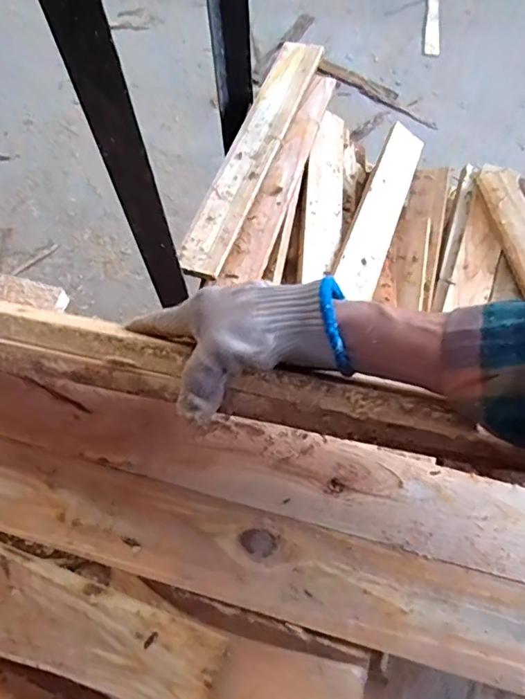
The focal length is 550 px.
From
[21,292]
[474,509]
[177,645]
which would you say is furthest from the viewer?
[21,292]

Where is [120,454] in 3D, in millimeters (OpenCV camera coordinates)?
(-120, 88, 461)

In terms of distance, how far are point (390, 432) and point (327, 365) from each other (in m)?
0.060

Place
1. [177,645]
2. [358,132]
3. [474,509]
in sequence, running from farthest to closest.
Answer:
[358,132], [474,509], [177,645]

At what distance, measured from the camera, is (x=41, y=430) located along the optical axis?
47.4 centimetres

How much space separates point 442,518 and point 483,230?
0.773 meters

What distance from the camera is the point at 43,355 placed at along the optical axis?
405 millimetres

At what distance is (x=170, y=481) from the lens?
451 mm

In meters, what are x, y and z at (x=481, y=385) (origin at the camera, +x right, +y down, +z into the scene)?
(0.124, 0.021, 0.311)

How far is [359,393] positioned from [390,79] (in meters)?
2.480

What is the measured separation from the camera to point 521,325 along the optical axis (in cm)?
31.0

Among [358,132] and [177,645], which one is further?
[358,132]

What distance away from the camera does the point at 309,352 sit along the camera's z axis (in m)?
0.366

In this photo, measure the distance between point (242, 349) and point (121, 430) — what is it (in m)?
0.175

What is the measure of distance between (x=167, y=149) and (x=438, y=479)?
2030 millimetres

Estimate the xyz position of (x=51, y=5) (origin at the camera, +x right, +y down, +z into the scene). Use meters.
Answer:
(-0.152, -0.248, 0.396)

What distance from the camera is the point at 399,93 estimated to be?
238.0cm

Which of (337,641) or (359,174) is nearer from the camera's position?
(337,641)

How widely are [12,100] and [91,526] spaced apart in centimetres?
247.9

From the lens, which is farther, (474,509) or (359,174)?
(359,174)

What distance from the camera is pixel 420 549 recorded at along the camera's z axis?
1.376 feet

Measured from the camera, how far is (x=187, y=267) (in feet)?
2.608

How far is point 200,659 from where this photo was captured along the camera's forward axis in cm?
37.7
